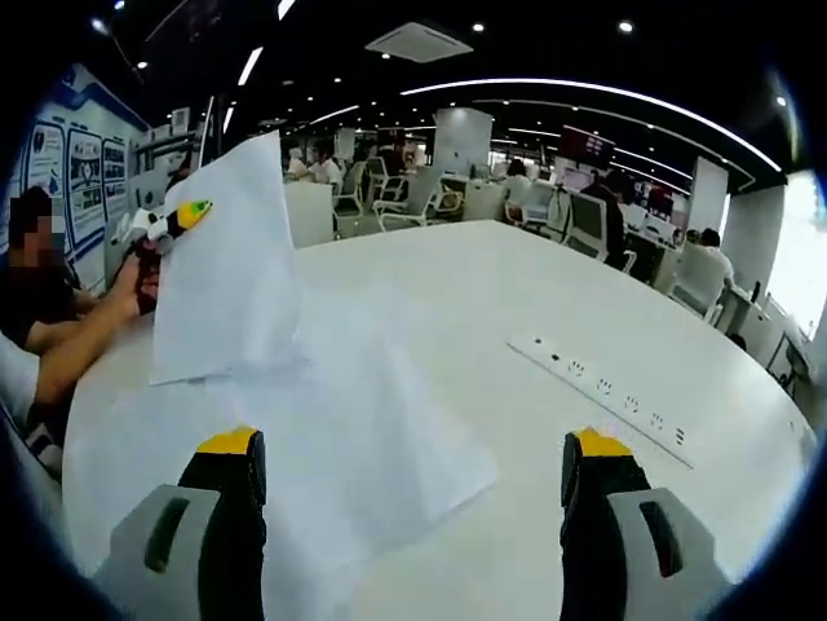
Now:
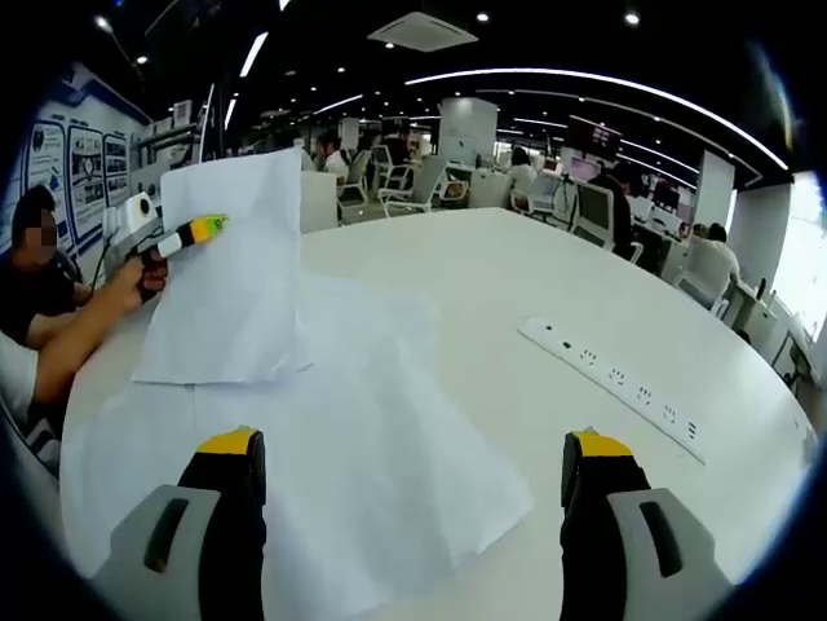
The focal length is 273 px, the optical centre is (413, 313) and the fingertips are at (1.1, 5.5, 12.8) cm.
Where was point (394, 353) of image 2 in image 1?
[383, 354]
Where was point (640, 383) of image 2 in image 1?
[627, 392]
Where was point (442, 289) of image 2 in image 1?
[436, 302]
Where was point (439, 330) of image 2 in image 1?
[432, 342]
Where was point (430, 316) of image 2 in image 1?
[420, 325]
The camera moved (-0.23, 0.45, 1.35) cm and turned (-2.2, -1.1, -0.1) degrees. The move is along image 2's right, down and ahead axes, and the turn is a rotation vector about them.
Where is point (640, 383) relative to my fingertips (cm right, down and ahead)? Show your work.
Match in image 1: (627, 392)
Lens distortion: too large to triangulate
Depth by eye ~ 22.2 cm
Right of the camera ~ 25.7 cm
Down from the camera ~ 7.9 cm
Offset = (right, down, depth) - fingertips = (25.7, 7.9, 22.2) - (1.1, 5.5, 12.8) = (24.6, 2.4, 9.4) cm
Between the fingers? no
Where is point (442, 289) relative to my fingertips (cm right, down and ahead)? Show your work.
Match in image 1: (436, 302)
Lens distortion: small
Without the rotation = (436, 302) rotated by (2.2, 1.1, 0.1) degrees = (441, 291)
Parallax in y = 291 - 289 = 2 px, too small to triangulate
Depth by eye ~ 36.5 cm
Right of the camera = (x - centre x) * depth / focal length = (442 - 413) * 36.5 / 273 = 3.9 cm
Down from the camera = (y - centre y) * depth / focal length = (289 - 313) * 36.5 / 273 = -3.2 cm
Offset = (right, down, depth) - fingertips = (3.9, -3.2, 36.5) - (1.1, 5.5, 12.8) = (2.8, -8.7, 23.7) cm
Between the fingers? no
